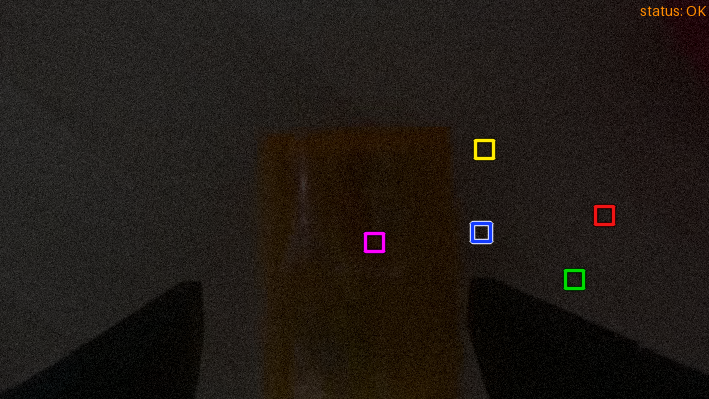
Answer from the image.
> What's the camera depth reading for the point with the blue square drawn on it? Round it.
Around 5 inches
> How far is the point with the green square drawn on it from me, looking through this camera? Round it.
Around 6 inches
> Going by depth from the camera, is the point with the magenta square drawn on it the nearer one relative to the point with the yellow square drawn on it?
Yes
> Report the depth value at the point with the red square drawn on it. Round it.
Around 6 inches
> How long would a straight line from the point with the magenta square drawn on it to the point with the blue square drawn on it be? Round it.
Around 2 inches
